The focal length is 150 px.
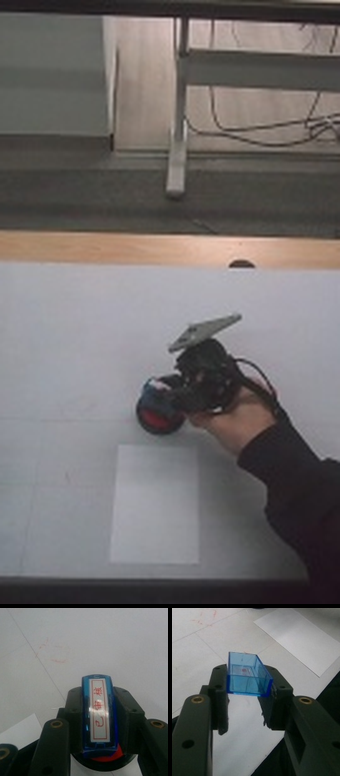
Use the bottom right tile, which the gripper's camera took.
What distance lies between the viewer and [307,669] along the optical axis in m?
0.259

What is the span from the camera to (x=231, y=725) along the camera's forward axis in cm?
17.8

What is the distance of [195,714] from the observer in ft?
0.215

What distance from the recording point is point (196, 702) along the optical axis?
75 millimetres

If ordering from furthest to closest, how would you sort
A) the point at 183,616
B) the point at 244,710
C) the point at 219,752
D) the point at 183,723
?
the point at 183,616
the point at 244,710
the point at 219,752
the point at 183,723

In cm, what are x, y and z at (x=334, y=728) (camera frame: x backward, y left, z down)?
(-6.7, -3.1, 1.5)

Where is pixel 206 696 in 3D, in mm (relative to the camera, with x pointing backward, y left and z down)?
(-80, 27, 2)

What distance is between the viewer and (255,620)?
280mm

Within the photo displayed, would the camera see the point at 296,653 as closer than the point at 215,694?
No

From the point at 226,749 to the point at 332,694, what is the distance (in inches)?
7.24

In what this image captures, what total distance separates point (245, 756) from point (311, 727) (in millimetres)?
121

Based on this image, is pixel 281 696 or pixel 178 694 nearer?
pixel 281 696

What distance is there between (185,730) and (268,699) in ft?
0.187

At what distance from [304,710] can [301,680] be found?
17.4 centimetres

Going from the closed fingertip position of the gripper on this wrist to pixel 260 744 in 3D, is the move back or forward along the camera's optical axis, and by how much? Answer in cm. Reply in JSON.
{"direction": "forward", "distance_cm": 7.2}

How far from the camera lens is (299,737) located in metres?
0.081

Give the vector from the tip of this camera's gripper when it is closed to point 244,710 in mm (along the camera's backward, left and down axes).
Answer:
(-85, 3, 28)

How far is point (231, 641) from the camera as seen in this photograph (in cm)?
24.0

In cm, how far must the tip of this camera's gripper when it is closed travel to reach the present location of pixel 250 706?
9.3

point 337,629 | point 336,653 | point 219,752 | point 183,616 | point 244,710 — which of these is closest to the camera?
point 219,752

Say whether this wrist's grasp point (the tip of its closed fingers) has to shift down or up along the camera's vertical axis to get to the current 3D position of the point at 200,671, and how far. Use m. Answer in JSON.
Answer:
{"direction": "up", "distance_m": 0.023}

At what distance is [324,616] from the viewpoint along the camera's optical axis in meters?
0.345

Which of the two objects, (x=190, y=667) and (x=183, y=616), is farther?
(x=183, y=616)

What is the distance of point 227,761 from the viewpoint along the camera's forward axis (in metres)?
0.159

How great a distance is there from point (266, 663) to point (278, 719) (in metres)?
0.156

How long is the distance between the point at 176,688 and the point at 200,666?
0.045 metres

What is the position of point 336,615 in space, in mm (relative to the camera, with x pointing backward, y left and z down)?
(-361, -174, -168)
